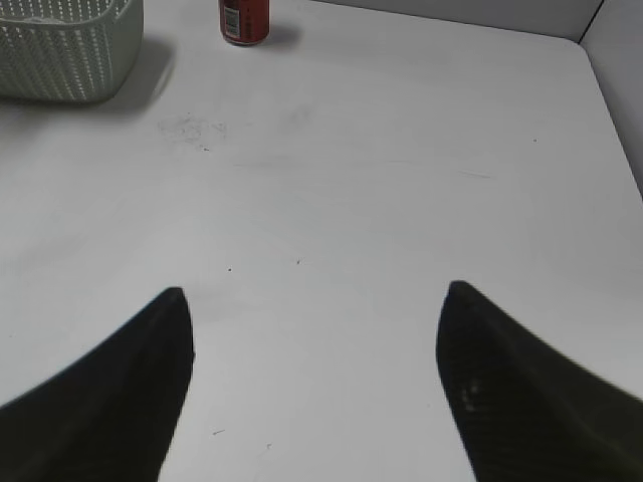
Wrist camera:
The distance between the lens and the basket located at (65, 51) is 40.7 centimeters.
From the viewpoint of this photo, the can located at (243, 20) is 52.1 centimeters away.
Between the spot at pixel (255, 388) and the spot at pixel (10, 88), the one that lies farther from the camera is the spot at pixel (10, 88).
From where the picture was taken, the spot at pixel (296, 38) is about 56.6 centimeters away.
The estimated distance from the can located at (243, 20) to the basket located at (65, 51) is 18.5 centimeters.
The actual distance between the spot at pixel (351, 239) and the spot at pixel (296, 38) is close to 28.8 centimeters.
The spot at pixel (141, 187) and the spot at pixel (255, 388) sit about 19.7 centimeters from each other.
